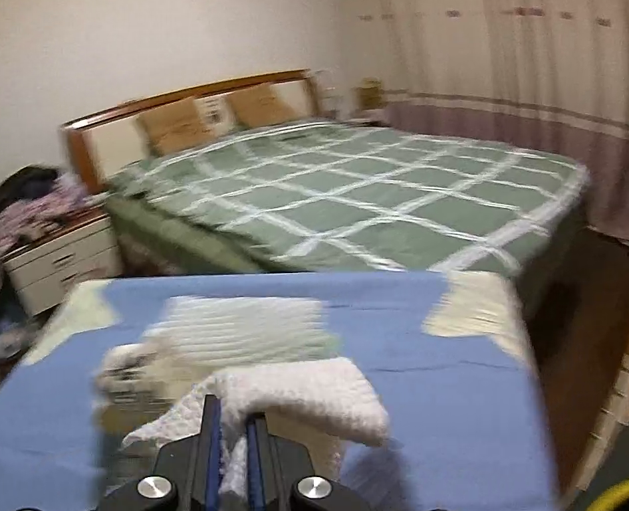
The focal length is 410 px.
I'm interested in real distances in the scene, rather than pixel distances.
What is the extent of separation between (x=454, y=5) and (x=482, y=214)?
2.307 metres

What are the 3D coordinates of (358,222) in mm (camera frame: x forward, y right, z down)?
(1216, 133, -98)

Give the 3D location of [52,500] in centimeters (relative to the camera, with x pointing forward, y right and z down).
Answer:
(25.4, -22.1, 21.3)

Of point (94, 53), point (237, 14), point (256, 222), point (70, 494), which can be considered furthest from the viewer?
point (237, 14)

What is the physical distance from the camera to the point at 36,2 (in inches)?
66.03

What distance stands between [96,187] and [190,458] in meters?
2.456

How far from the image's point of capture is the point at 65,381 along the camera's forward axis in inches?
15.87

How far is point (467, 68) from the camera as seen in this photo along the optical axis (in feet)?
8.960

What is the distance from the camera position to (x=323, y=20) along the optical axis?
10.118 ft

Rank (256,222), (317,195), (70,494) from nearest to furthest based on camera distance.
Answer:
(70,494) < (256,222) < (317,195)

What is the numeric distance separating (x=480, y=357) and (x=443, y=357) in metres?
0.041

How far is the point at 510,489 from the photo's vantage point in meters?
0.255

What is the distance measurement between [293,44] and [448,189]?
7.120ft

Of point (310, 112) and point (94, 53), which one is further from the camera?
point (310, 112)

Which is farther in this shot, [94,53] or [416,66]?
[416,66]

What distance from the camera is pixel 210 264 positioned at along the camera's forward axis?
49.67 inches

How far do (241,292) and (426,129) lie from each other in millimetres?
3067

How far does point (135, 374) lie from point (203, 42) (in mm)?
2756

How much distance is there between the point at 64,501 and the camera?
0.255m

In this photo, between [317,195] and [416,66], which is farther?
[416,66]

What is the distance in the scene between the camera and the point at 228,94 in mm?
2623

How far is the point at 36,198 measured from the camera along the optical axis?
5.666ft

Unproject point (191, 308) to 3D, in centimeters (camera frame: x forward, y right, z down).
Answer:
(36.4, -11.3, 4.9)
